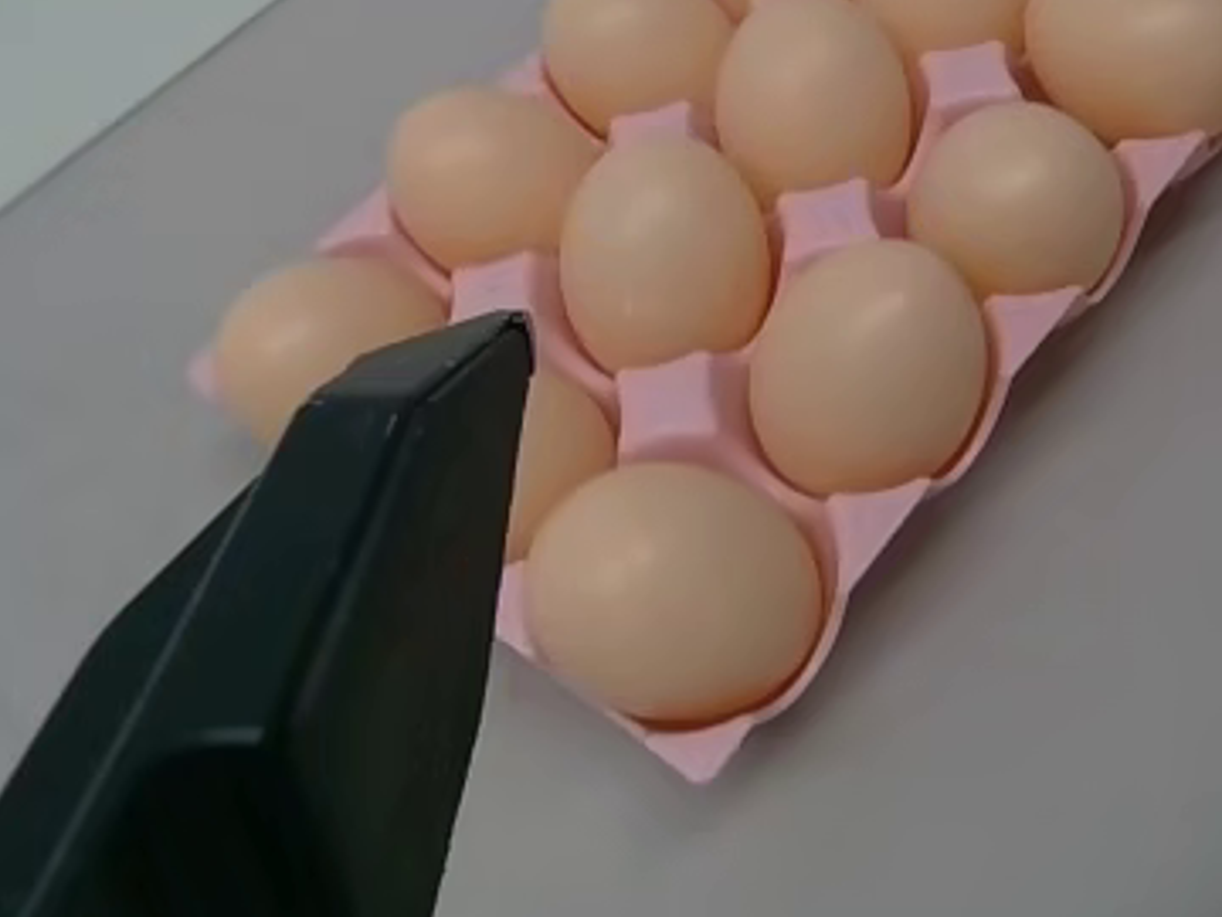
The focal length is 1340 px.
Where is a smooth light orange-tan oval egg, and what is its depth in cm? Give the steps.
Position in the image: (812, 110)
Edge pixels: (715, 105), (903, 78)
Size in pixels = √((903 − 715)² + (105 − 78)²) = 190 px
True size ≈ 3.8 cm
Depth = focal length × true size ÷ size in pixels = 1340 × 3.8 ÷ 190 = 26.8 cm
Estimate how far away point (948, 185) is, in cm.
23.4
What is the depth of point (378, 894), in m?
0.069
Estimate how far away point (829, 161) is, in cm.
25.9
